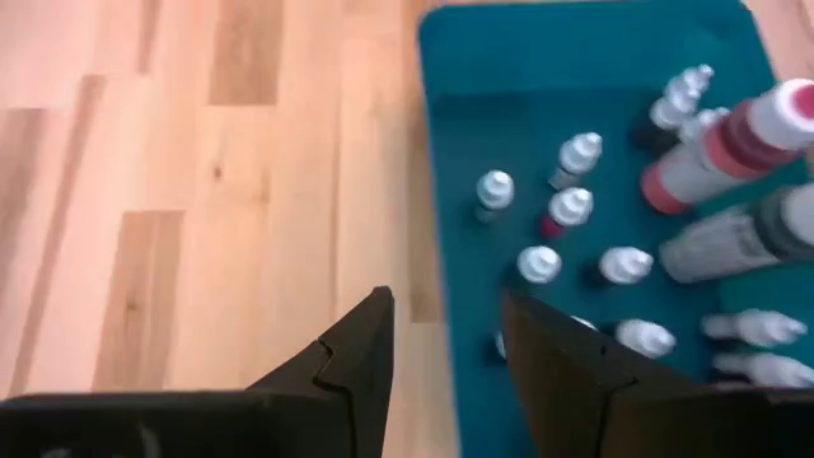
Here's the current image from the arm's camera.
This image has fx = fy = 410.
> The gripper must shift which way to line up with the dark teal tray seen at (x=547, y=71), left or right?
Hmm, right.
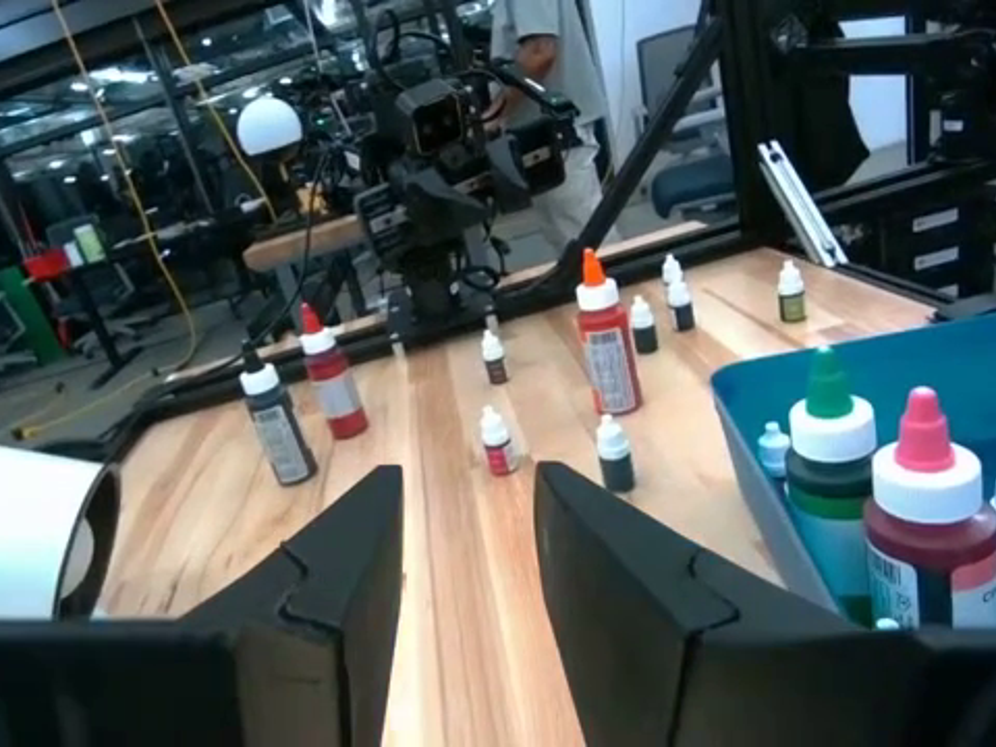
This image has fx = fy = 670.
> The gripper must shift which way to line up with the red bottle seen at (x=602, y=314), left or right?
Hmm, right.
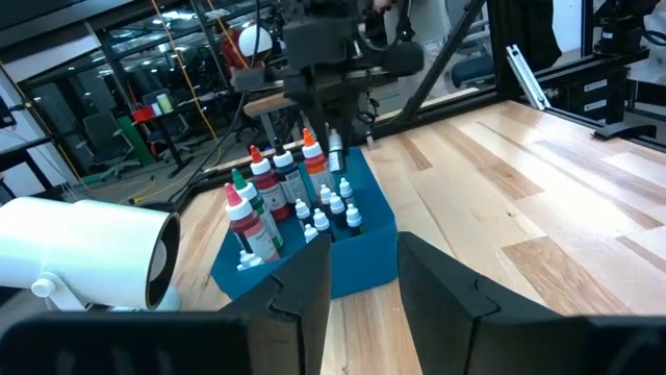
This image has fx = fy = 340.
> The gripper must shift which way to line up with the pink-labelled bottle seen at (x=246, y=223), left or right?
Hmm, left.
